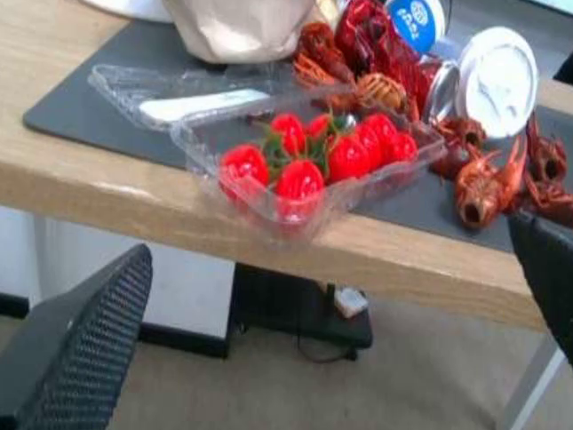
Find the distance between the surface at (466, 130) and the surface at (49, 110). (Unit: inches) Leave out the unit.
12.8
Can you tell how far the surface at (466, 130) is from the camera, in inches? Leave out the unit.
14.5
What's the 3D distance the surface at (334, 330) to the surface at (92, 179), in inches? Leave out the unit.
41.4
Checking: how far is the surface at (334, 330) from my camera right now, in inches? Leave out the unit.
48.5
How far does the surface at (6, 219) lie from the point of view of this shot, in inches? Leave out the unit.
39.3
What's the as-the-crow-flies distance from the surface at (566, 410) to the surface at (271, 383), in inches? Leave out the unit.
37.7
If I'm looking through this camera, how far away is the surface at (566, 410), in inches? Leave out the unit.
53.1
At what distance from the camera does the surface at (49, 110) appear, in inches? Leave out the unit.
11.2
